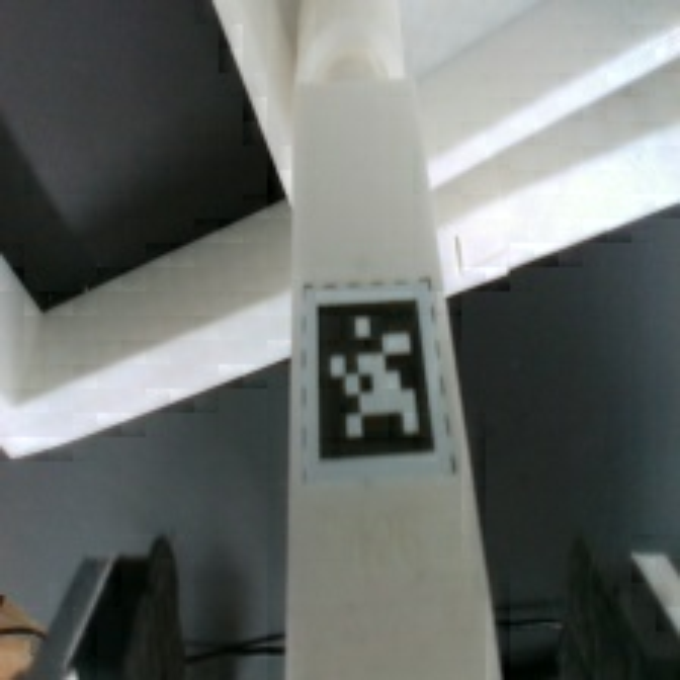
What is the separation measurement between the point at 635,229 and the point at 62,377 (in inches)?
9.52

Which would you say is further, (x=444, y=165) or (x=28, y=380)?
(x=28, y=380)

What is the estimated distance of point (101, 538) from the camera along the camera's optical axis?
1.054ft

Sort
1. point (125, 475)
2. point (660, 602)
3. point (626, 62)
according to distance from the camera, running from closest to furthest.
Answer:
point (660, 602) → point (626, 62) → point (125, 475)

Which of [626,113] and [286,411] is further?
[286,411]

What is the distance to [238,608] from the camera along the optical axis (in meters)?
0.372

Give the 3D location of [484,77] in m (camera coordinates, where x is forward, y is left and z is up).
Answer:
(0.162, -0.047, 0.049)

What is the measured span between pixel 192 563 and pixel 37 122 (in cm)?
20.9

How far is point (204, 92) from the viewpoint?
0.566ft

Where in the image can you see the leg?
(380, 365)

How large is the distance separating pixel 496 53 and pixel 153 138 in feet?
0.410

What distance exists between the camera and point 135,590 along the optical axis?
77mm

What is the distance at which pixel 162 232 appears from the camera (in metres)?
0.202

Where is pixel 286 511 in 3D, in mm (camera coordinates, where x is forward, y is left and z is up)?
(305, 37, -63)

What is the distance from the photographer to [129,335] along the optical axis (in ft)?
0.645

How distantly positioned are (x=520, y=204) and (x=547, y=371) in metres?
0.103

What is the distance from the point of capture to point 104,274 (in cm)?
21.3

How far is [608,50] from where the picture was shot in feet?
0.480
